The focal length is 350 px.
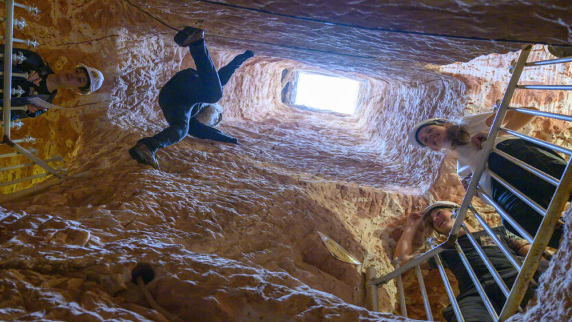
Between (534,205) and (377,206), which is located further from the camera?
(377,206)

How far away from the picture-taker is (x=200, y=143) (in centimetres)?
349

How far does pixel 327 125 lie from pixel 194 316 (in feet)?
17.7

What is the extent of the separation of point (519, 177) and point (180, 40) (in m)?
2.29

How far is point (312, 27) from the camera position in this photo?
1944mm

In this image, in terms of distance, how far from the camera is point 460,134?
230 centimetres

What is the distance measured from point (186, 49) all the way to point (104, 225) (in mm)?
3242

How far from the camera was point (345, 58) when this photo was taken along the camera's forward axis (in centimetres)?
307

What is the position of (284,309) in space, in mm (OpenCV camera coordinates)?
(-5, 504, 1168)

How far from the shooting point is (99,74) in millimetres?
2708

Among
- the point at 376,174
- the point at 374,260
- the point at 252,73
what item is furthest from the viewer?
the point at 252,73

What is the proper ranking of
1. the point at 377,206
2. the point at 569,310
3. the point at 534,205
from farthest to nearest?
1. the point at 377,206
2. the point at 534,205
3. the point at 569,310

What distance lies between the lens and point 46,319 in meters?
0.95

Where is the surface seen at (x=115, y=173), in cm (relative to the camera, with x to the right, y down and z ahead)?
(-116, 8, 232)

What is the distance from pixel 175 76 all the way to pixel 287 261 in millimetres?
2039

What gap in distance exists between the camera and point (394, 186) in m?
3.51

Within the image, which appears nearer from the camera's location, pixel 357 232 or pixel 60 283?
pixel 60 283

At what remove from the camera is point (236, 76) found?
5.42 metres

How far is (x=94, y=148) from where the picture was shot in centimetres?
281

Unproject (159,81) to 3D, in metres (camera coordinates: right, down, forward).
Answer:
(-1.46, -0.92, 3.96)

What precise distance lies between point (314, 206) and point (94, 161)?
5.55 feet

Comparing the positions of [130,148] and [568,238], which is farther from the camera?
[130,148]

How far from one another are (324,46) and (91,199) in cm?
187
